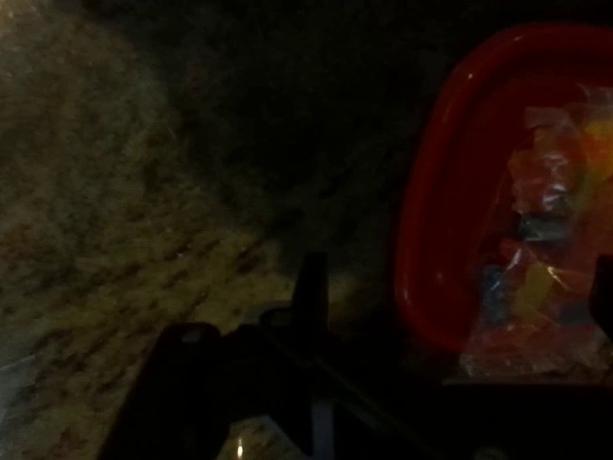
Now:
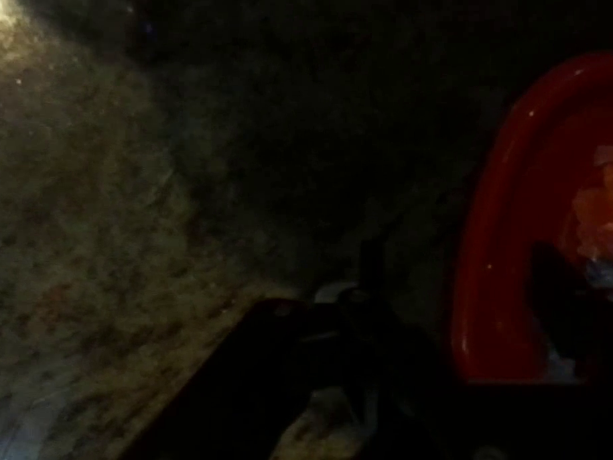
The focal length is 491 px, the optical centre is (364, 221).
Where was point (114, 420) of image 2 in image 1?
[75, 355]
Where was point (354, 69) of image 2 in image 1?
[304, 30]
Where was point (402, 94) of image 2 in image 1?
[350, 56]
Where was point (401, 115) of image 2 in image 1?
[349, 75]
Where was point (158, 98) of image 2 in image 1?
[115, 48]
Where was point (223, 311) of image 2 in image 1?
[179, 255]
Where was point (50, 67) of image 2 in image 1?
[9, 13]
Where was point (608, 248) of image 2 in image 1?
[538, 204]
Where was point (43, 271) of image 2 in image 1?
[4, 211]
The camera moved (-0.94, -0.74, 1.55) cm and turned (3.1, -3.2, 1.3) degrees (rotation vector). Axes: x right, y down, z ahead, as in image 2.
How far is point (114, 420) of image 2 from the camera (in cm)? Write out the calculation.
In image 1: (75, 355)
Lens distortion: small
Corrected for the turn = (75, 355) rotated by (-3.1, 3.2, -1.3) degrees = (110, 386)
Shift in y = 386 - 420 = -34 px
Pixels from centre = 386 - 221 = 165 px
Depth = (focal length * move down - pixels from centre * move ahead) / shift = (491 * (-0.74) - 165 * 1.55) / (-34) = (-363.34 - 255.75) / (-34) = -619.09 / (-34) = 18.2 cm
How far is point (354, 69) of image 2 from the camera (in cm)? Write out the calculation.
In image 1: (304, 30)
Lens distortion: small
Corrected for the turn = (304, 30) rotated by (-3.1, 3.2, -1.3) degrees = (329, 62)
Shift in x = 329 - 354 = -25 px
Pixels from centre = 329 - 364 = -35 px
Depth = (focal length * move right - pixels from centre * move ahead) / shift = (491 * (-0.94) - (-35) * 1.55) / (-25) = (-461.54 - (-54.25)) / (-25) = -407.29 / (-25) = 16.3 cm
